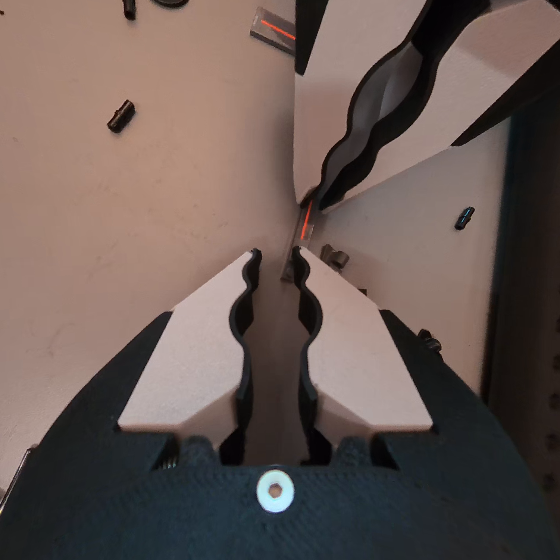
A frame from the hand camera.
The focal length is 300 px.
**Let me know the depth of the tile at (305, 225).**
About 16.4 cm.

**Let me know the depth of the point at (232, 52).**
About 16.3 cm.

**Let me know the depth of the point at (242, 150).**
About 16.0 cm.

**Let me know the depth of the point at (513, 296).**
About 18.1 cm.

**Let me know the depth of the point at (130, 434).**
About 6.1 cm.

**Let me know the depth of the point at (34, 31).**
About 13.9 cm.

